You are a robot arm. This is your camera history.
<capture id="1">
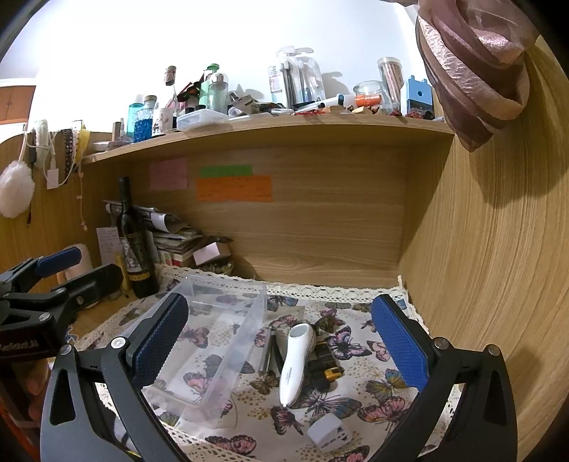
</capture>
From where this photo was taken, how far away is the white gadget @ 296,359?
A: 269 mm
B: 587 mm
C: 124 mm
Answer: A
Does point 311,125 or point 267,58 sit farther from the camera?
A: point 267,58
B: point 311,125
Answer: A
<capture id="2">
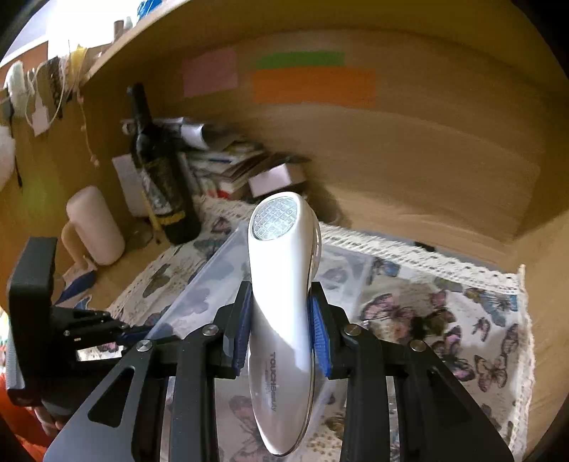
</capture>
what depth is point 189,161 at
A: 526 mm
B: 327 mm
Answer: B
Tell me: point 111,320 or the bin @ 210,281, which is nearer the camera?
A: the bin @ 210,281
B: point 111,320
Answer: B
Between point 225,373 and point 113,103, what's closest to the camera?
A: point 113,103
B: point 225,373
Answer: B
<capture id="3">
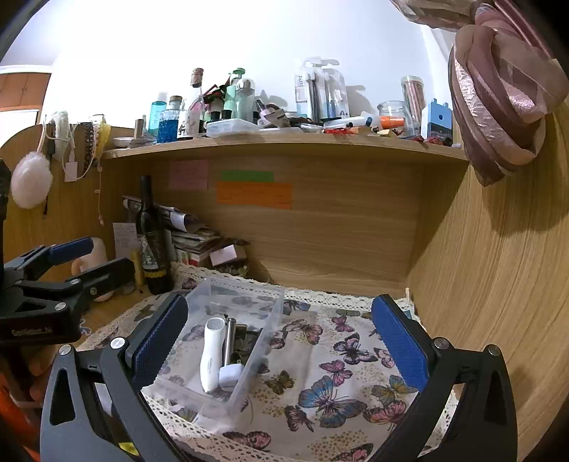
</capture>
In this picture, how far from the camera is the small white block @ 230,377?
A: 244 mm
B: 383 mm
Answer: A
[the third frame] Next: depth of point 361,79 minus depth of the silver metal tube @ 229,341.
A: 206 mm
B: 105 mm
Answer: B
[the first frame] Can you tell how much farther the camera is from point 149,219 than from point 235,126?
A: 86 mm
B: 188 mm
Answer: B
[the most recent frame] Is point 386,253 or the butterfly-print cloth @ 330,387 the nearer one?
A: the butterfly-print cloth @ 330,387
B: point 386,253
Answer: A
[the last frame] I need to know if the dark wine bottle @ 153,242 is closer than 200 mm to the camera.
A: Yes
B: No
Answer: B
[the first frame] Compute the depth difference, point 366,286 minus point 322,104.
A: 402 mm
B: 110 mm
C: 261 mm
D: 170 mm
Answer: C
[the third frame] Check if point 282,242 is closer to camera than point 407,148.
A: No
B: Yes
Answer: A
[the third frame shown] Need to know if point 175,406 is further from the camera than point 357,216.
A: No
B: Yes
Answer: A
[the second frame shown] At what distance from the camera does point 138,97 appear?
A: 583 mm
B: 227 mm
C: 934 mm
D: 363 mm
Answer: B
